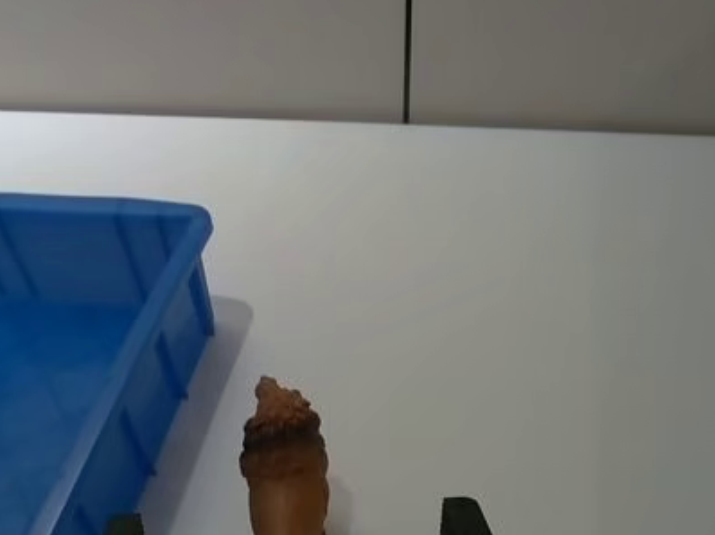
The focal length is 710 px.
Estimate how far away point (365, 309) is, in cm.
40.3
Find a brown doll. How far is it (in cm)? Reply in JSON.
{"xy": [284, 519], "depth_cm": 25.8}
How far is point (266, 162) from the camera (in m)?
0.518
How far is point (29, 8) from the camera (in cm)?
55.9
